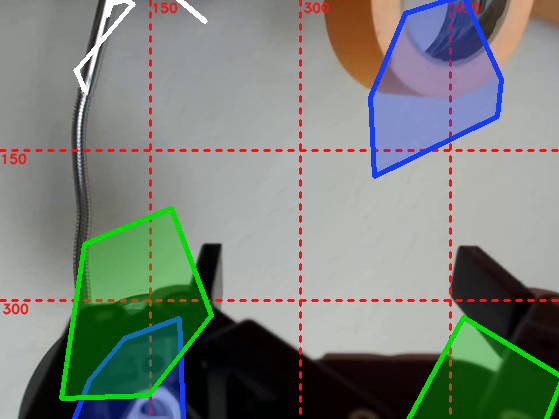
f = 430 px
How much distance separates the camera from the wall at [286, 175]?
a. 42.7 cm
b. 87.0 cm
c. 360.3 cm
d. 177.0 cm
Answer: a
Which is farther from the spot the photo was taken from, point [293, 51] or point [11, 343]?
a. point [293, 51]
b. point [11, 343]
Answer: b
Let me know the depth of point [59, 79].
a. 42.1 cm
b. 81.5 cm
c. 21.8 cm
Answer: a
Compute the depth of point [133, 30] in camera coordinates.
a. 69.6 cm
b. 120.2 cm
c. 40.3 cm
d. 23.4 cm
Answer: c
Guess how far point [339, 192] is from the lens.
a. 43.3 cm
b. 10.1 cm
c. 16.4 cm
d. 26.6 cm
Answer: a
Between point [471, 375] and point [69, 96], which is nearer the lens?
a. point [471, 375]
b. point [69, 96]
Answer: a
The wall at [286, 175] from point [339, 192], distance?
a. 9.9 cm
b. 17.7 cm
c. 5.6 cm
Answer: c
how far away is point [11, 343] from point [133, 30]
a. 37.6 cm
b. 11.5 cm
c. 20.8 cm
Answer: a
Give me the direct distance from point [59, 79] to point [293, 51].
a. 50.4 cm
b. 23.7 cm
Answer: b
